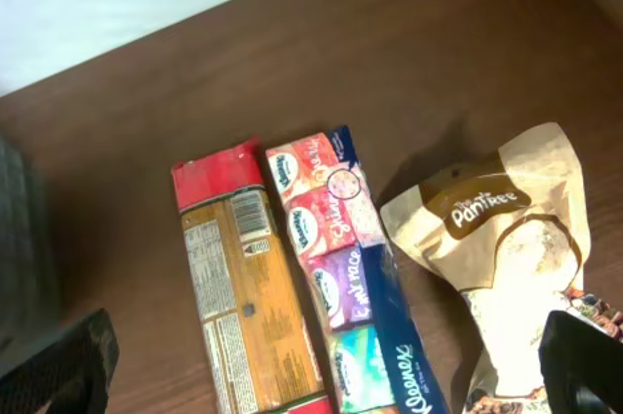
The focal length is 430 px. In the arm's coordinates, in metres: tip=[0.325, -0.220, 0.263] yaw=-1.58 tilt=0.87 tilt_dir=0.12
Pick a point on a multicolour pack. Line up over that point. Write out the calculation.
Multicolour pack: pixel (384, 378)
Going straight down, the gripper lands at: (378, 360)
Error right in the picture ≈ 0.004 m
Error up in the picture ≈ -0.011 m
Picture right, in the arm's axes = (cos(yaw), sin(yaw)) = (cos(-1.58), sin(-1.58)) = (-0.009, -1.000)
Picture up, in the arm's axes = (-sin(yaw), cos(yaw)) = (1.000, -0.009)
Move = error right · picture right + error up · picture up = 0.004 · (-0.009, -1.000) + (-0.011) · (1.000, -0.009) = (-0.011, -0.004) m
New position = tip + move = (0.325, -0.220) + (-0.011, -0.004) = (0.314, -0.224) m
Length of the move = √((-0.011)² + (-0.004)²) = 0.012 m
Lined up already (within 0.02 m)? 0.012 < 0.02, so yes
